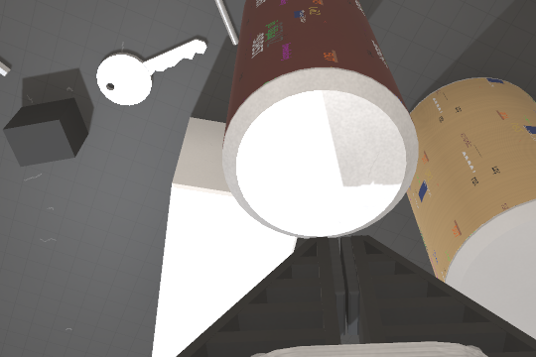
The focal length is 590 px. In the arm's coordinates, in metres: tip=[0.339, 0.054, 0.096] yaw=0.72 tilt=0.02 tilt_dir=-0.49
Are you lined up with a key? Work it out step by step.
Key: pixel (139, 71)
Going straight down, the gripper lands at: (332, 214)
Error right in the picture: about -0.080 m
Error up in the picture: about -0.005 m, ignoring height (the point only appears above the landing spot because of the viewpoint)
Picture right, in the arm's axes = (cos(yaw), sin(yaw)) = (cos(0.72), sin(0.72)) = (0.752, 0.659)
Picture up, in the arm's axes = (-sin(yaw), cos(yaw)) = (-0.659, 0.752)
Move = error right * picture right + error up * picture up = -0.080 * (0.752, 0.659) + (-0.005) * (-0.659, 0.752) = (-0.057, -0.056) m
Target = tip + move = (0.339, 0.054) + (-0.057, -0.056) = (0.282, -0.002) m
Length of the move = sqrt((-0.057)^2 + (-0.056)^2) = 0.080 m
Lined up (within 0.02 m)? 0.080 >= 0.02, so no
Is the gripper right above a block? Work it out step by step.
Block: pixel (207, 244)
Going straight down, the gripper lands at: (332, 214)
Error right in the picture: about -0.049 m
Error up in the picture: about -0.063 m
Picture right, in the arm's axes = (cos(yaw), sin(yaw)) = (cos(0.72), sin(0.72)) = (0.752, 0.659)
Picture up, in the arm's axes = (-sin(yaw), cos(yaw)) = (-0.659, 0.752)
Move = error right * picture right + error up * picture up = -0.049 * (0.752, 0.659) + (-0.063) * (-0.659, 0.752) = (0.005, -0.080) m
Target = tip + move = (0.339, 0.054) + (0.005, -0.080) = (0.344, -0.026) m
Length of the move = sqrt(0.005^2 + (-0.080)^2) = 0.080 m
Lined up (within 0.02 m)? 0.080 >= 0.02, so no
